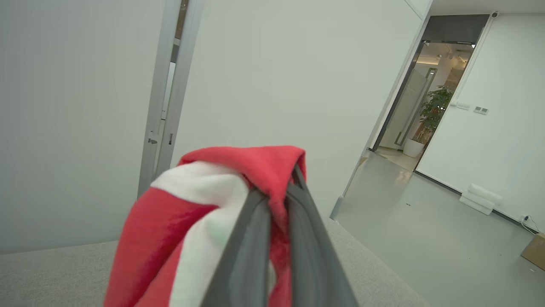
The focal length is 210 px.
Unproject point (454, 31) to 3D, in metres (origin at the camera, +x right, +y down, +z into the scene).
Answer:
(2.742, -1.719, 2.989)

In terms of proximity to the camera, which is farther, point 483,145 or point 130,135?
point 483,145

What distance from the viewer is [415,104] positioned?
154.47 inches

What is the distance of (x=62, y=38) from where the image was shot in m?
0.415

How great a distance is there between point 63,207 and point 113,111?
304 millimetres

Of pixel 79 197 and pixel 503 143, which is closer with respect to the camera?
pixel 79 197

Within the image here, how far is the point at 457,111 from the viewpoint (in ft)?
9.441

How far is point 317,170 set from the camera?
3.357ft

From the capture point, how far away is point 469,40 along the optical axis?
281.6 centimetres

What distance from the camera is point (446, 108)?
2.992 m

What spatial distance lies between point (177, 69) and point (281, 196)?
58.6 cm

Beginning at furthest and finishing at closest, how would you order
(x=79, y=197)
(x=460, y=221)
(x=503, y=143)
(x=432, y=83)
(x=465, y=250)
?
(x=432, y=83)
(x=503, y=143)
(x=460, y=221)
(x=465, y=250)
(x=79, y=197)

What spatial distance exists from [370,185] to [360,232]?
1070 millimetres

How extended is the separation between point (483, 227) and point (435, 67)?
9.044 ft

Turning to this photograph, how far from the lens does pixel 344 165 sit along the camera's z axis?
44.36 inches

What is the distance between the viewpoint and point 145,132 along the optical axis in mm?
572

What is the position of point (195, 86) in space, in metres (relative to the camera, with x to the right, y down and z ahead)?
(-0.218, -0.171, 0.593)

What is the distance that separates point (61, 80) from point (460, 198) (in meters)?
3.766

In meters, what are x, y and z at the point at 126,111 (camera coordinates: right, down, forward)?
(-0.376, -0.089, 0.529)

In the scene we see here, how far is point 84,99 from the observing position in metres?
0.475

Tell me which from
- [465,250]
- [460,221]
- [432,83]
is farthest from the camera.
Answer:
[432,83]

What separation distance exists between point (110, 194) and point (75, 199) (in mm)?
83

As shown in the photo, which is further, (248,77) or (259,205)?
(248,77)
